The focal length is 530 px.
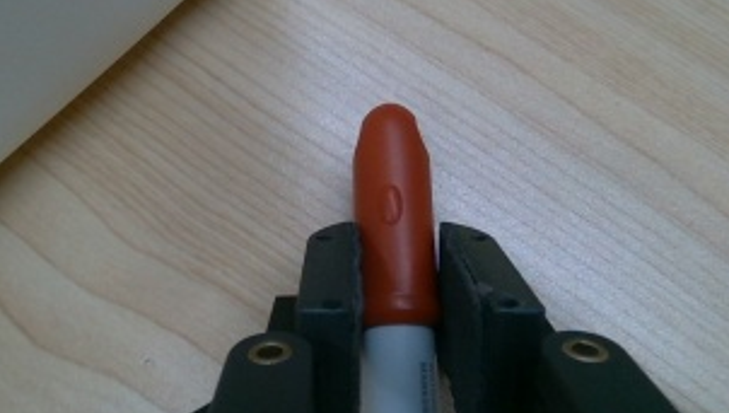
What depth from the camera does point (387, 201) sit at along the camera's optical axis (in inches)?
3.56

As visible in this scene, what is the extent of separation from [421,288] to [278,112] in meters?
0.061

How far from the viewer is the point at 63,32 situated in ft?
0.335

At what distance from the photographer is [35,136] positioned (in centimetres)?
12.2

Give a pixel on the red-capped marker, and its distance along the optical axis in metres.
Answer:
(394, 218), 0.089 metres

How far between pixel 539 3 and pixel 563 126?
3.6 cm

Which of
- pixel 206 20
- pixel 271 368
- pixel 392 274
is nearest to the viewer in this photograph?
pixel 271 368

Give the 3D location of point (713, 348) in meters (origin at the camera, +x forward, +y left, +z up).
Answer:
(0.110, -0.074, -0.030)

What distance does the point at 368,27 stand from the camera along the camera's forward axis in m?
0.135

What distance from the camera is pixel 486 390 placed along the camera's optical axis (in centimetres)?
7.2

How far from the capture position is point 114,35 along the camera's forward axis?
113mm

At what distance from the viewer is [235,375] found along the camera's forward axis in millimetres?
62

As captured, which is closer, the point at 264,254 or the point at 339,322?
the point at 339,322

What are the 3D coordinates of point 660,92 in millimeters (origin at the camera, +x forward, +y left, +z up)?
(131, -73, 28)

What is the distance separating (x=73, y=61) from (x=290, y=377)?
0.086 metres

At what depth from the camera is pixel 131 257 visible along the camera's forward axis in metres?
0.113

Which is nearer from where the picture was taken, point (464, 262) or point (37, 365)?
point (464, 262)

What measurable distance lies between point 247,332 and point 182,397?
18 mm
